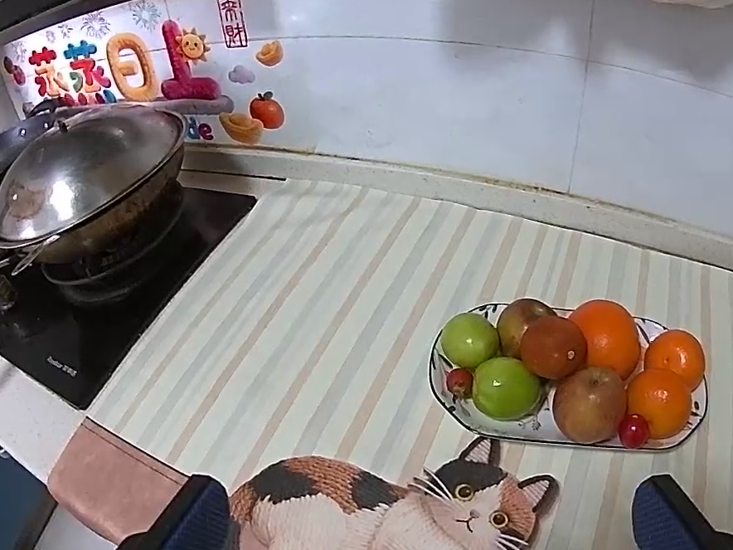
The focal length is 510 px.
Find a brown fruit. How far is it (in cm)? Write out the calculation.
Pixel: (588, 399)
Opposite edges: (589, 367), (589, 443)
Size in pixels = 443 - 367 = 76 px
Real size ≈ 6.3 cm
Distance = focal length * real size / size in pixels = 510 * 6.3 / 76 = 42.3 cm
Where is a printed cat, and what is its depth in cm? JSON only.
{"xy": [325, 519], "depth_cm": 41.5}
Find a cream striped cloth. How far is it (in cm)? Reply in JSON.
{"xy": [298, 339], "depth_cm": 54.7}
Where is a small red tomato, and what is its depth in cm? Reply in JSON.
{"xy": [633, 429], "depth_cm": 40.4}
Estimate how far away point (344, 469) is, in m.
0.447
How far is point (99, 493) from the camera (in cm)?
42.3
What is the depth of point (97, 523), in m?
0.407
